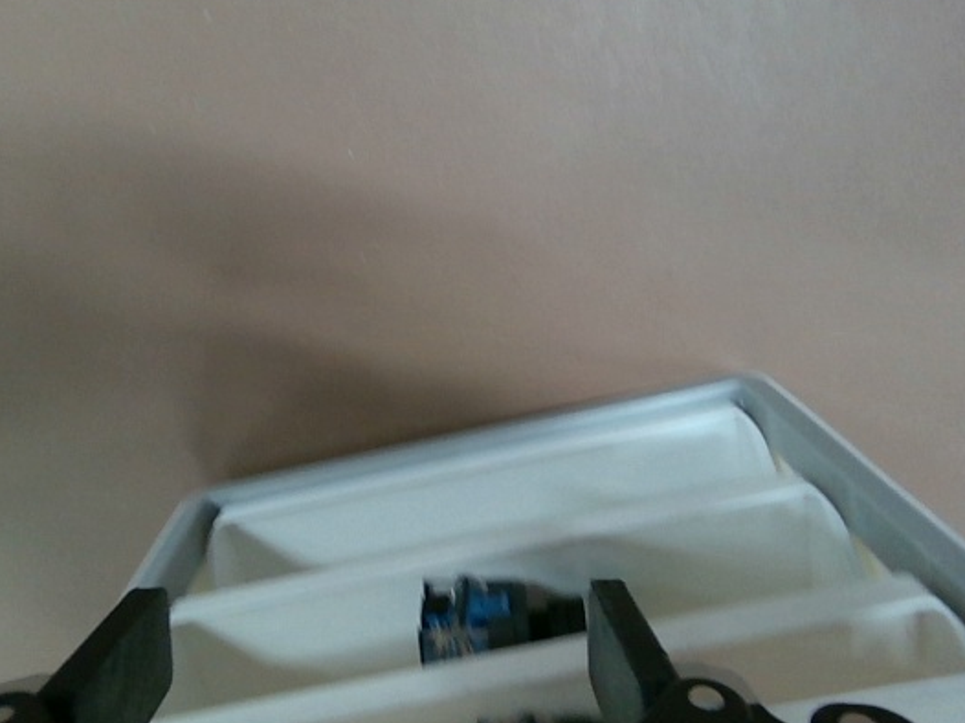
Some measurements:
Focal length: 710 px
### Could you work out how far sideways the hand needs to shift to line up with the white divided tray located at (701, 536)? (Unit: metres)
right 0.109 metres

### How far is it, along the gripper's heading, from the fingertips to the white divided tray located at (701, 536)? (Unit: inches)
3.5 inches

